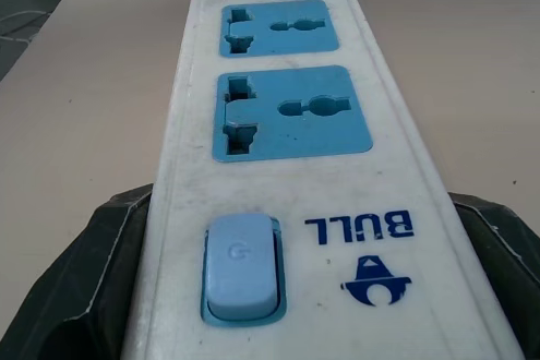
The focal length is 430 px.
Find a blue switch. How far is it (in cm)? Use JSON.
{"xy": [239, 266], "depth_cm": 6.5}
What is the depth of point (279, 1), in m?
0.134
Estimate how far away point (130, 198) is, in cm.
8.3
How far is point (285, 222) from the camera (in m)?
0.073
